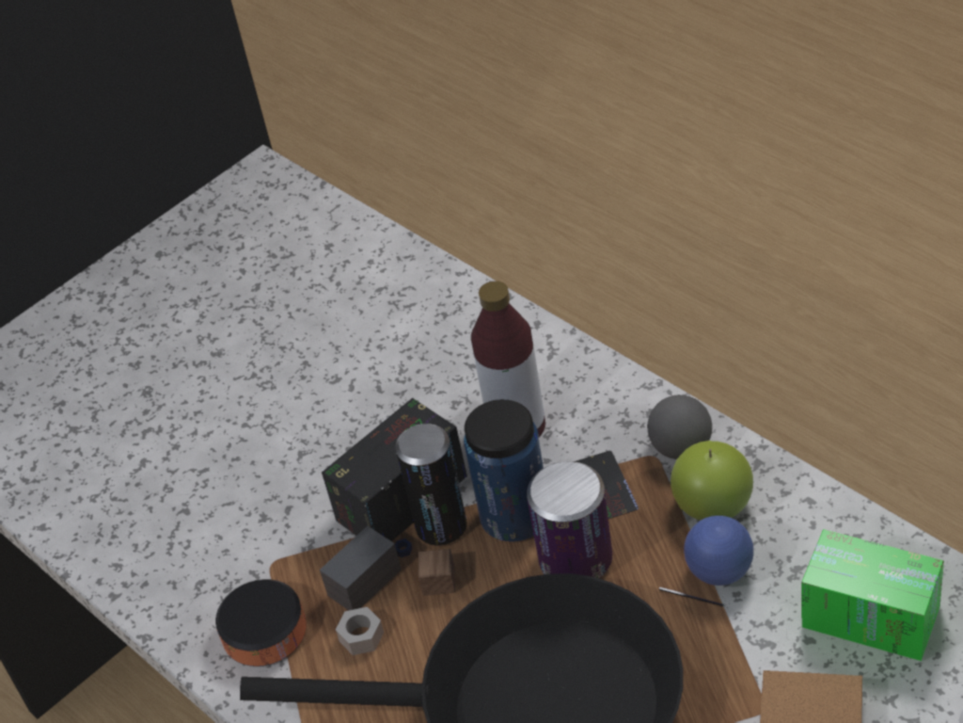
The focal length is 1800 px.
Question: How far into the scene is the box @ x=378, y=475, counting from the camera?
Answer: Close to 1.79 m.

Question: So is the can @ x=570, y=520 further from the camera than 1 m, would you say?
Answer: Yes

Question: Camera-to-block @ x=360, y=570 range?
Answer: Roughly 1.76 m from the viewpoint.

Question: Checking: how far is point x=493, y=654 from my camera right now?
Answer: The depth is 1.72 m.

